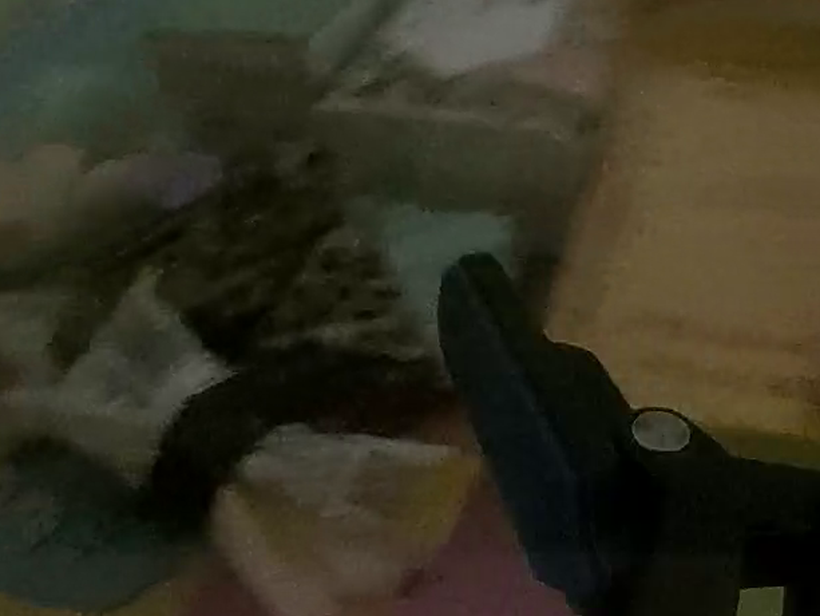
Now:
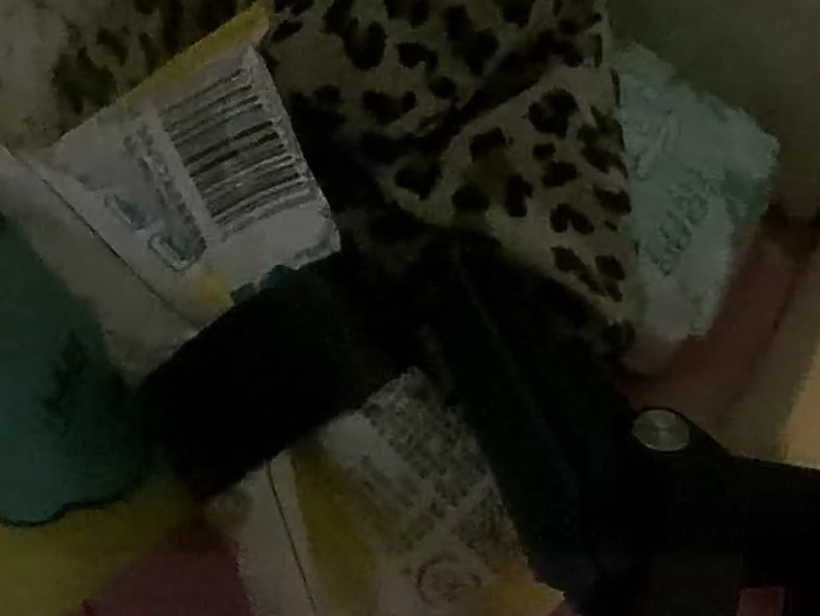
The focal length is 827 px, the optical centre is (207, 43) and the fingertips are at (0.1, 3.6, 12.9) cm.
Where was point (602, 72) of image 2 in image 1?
[357, 227]
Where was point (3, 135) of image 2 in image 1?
[26, 386]
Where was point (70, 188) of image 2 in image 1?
[69, 395]
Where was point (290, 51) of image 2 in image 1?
[175, 285]
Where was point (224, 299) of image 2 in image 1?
[168, 420]
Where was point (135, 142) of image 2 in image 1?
[103, 360]
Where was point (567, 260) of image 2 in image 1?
[366, 336]
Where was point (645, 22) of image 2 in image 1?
[399, 184]
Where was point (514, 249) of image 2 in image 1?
[331, 342]
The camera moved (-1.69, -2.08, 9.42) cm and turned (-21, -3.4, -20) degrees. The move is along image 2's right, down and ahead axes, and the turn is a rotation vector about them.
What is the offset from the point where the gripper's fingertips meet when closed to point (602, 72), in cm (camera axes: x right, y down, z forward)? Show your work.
In image 1: (357, 227)
Lens distortion: too large to triangulate
Depth by eye ~ 12.1 cm
Right of the camera ~ 6.3 cm
Down from the camera ~ 0.5 cm
From the fingertips = (right, down, depth) - fingertips = (6.3, 0.5, 12.1) - (0.1, 3.6, 12.9) = (6.2, -3.1, -0.8) cm
If I closed now, would that point be between the fingertips? no
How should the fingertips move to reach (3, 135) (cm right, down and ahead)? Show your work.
In image 1: (26, 386)
Lens distortion: too large to triangulate
Depth by eye ~ 14.1 cm
Right of the camera = (x - centre x) * depth / focal length = (3 - 207) * 14.1 / 827 = -3.5 cm
Down from the camera = (y - centre y) * depth / focal length = (135 - 43) * 14.1 / 827 = 1.6 cm
From the fingertips = (right, down, depth) - fingertips = (-3.5, 1.6, 14.1) - (0.1, 3.6, 12.9) = (-3.6, -2.0, 1.2) cm
If I closed now, would that point be between the fingertips? no
